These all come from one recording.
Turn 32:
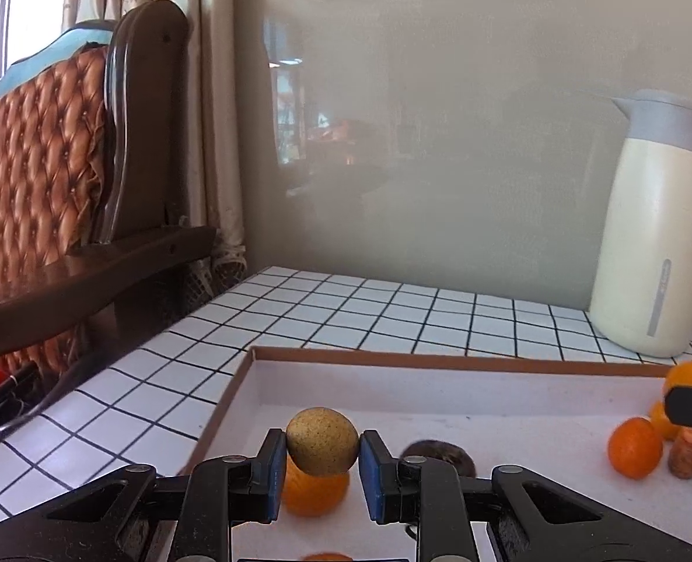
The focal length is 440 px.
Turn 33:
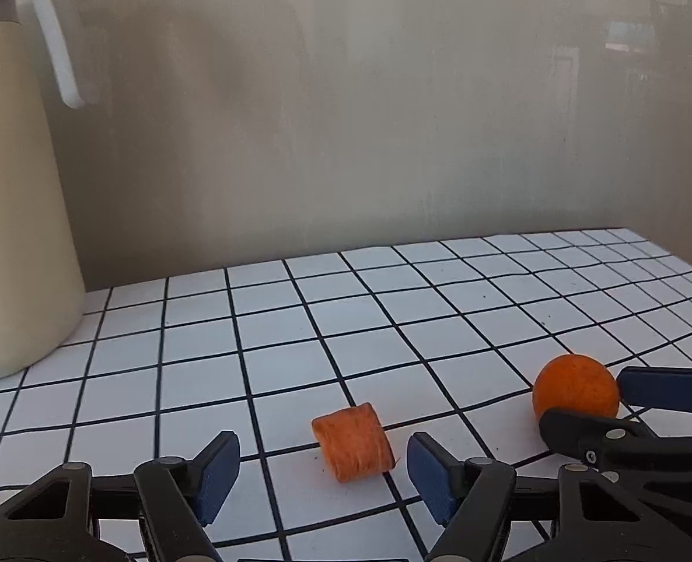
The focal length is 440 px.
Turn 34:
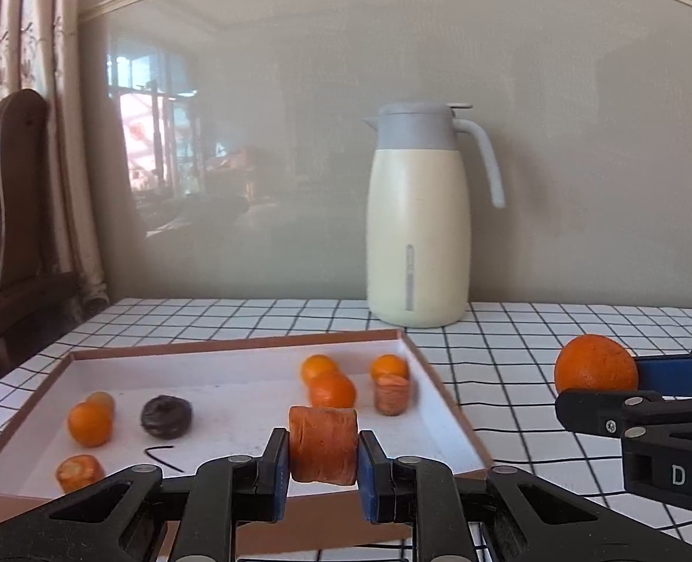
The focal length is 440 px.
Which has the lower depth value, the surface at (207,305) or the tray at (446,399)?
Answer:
the tray at (446,399)
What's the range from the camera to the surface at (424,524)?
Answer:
0.070 metres
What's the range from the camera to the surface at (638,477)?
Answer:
0.098 metres
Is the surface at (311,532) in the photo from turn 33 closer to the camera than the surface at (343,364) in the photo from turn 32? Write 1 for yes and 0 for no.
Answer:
1
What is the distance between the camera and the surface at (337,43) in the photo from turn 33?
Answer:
0.331 metres
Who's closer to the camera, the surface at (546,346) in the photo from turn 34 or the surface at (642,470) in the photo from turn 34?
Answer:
the surface at (642,470) in the photo from turn 34
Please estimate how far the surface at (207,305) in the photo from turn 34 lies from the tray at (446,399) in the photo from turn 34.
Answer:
0.450 metres
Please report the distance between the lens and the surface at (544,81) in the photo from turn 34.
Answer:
0.566 metres
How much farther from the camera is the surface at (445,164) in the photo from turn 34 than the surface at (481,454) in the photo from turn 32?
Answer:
0.250 metres
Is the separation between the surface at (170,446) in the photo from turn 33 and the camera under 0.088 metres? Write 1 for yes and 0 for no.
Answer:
0
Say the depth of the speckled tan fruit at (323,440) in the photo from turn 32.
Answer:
0.137 metres
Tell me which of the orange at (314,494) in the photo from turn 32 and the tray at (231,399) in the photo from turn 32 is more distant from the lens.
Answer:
the tray
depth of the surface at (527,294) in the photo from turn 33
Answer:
0.310 metres
